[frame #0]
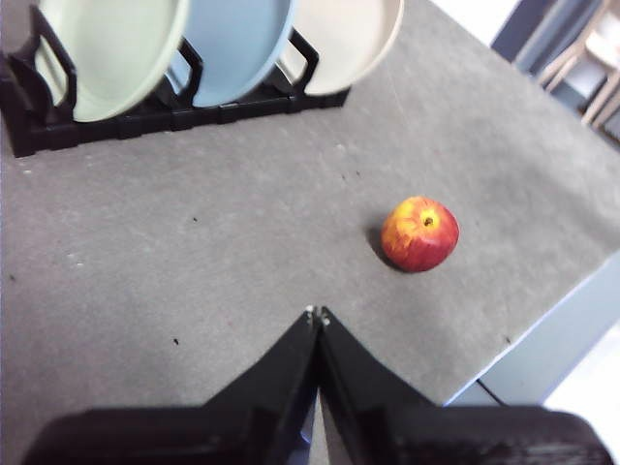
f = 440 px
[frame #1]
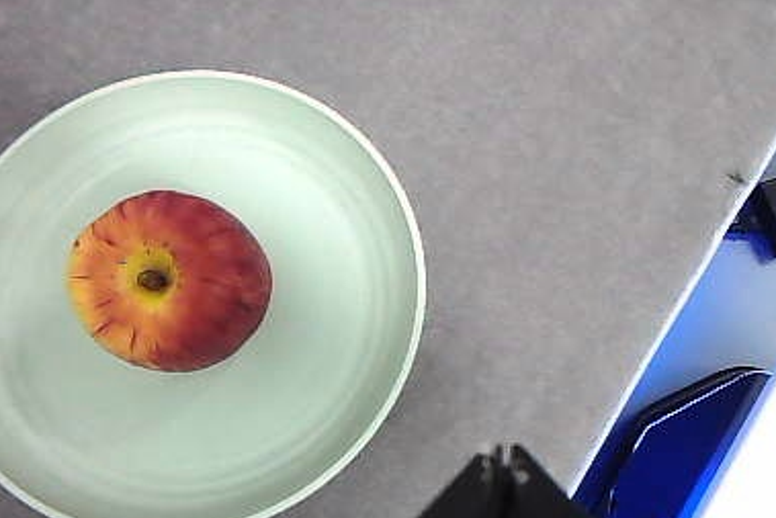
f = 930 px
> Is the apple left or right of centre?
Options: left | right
left
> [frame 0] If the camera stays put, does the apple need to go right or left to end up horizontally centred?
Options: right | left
left
